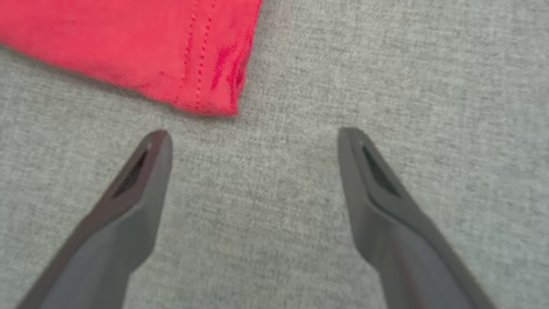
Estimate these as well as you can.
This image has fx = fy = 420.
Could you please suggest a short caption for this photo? Open gripper near red cloth on grey fabric
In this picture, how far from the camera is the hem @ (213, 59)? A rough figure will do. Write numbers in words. one hundred fourteen millimetres
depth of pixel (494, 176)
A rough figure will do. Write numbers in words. one hundred sixteen millimetres
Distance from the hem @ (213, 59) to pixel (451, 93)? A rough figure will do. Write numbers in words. sixty-eight millimetres
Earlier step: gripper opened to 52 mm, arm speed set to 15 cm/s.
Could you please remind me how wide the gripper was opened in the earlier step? 52 mm
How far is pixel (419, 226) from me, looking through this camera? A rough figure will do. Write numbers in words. eighty millimetres
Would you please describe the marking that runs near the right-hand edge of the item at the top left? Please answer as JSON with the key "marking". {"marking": "parallel lines of stitching"}
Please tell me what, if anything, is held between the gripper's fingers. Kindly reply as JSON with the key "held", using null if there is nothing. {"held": null}
